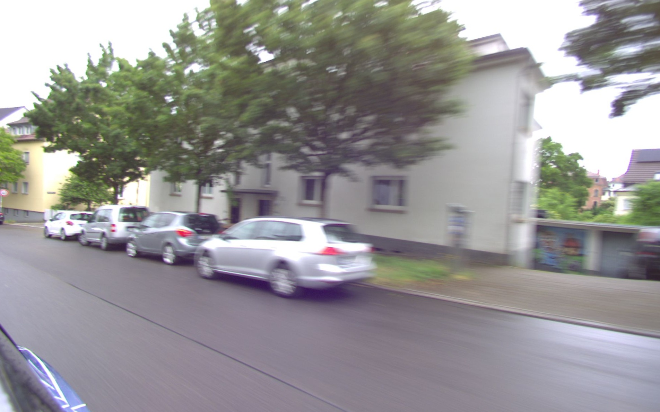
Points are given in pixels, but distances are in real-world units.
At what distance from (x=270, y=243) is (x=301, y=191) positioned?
9064 mm

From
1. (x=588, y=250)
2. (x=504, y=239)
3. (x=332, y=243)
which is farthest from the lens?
(x=588, y=250)

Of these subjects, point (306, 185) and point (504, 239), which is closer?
point (504, 239)

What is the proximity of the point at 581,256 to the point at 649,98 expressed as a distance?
36.9ft

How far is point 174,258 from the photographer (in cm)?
991

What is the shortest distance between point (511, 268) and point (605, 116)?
428cm

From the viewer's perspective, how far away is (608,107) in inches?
288

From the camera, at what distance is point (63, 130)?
18.0m

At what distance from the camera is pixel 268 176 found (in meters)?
17.4

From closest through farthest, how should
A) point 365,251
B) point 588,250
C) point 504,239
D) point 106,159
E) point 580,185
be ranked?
point 365,251
point 504,239
point 588,250
point 106,159
point 580,185

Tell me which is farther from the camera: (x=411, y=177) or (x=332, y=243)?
(x=411, y=177)

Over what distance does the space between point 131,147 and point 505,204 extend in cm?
1790

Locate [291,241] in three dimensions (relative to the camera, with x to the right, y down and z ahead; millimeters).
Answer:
(-715, 633, 6331)

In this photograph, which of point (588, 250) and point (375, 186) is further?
point (588, 250)

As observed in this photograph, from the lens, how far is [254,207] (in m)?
17.5

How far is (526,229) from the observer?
11648 mm

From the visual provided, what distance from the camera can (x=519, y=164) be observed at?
10.1 metres

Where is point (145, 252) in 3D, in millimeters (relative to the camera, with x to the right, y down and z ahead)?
(-6001, 1484, 11166)

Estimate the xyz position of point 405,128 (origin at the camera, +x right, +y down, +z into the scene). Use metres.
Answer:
(2.16, -2.17, 9.96)

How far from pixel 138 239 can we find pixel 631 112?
1353 cm

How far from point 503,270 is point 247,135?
957cm

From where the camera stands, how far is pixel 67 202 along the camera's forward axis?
3084 centimetres

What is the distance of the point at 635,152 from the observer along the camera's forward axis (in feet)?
142
